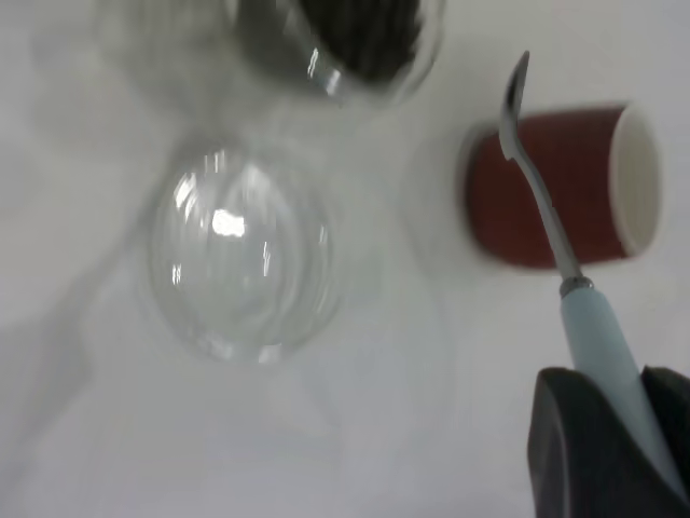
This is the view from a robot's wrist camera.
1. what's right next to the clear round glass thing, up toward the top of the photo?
a clear container with dark stuff in it
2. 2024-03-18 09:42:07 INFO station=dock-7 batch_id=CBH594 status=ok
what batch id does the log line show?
the batch id is CBH594.
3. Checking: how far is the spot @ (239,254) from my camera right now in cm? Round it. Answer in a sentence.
The depth is 28 centimeters.
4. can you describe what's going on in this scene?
a black gripper is holding a metal utensil with a light blue handle over a whitish surface. there's a dark red cup lying on its side, a clear round glass piece, and a clear container with something dark inside. the picture is a bit blurry.
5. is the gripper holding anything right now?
yes, it's holding a utensil with a pale blue handle and a metal end.
